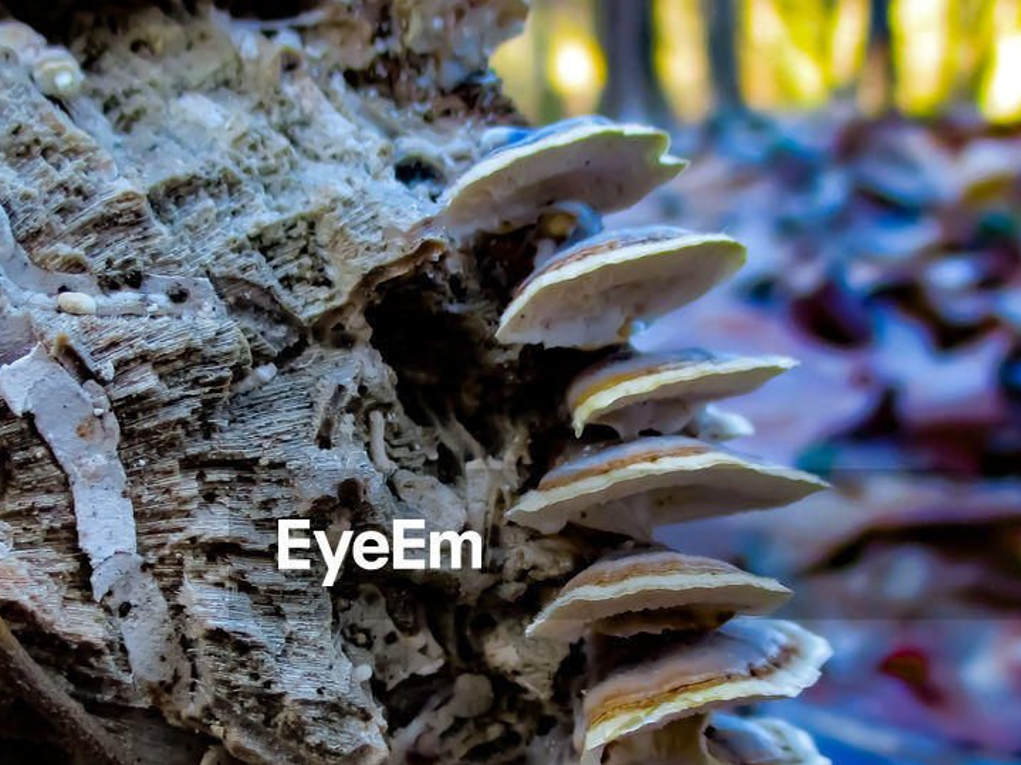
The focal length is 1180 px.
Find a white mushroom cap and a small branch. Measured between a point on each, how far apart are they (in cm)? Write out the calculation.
White mushroom cap: at (656, 486), depth ≈ 11.4 cm
Small branch: at (57, 694), depth ≈ 9.5 cm
Offset in the image plane ≈ 5.4 cm
Depth offset = 11.4 − 9.5 = 1.9 cm
Straight-line distance = √(offset in the image plane² + depth offset²) = √(5.4² + 1.9²) = 5.7 cm
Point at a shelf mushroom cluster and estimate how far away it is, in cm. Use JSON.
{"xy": [642, 484], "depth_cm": 11.1}
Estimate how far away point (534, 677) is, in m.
0.125
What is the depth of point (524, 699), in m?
0.128
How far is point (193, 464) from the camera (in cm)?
10.9
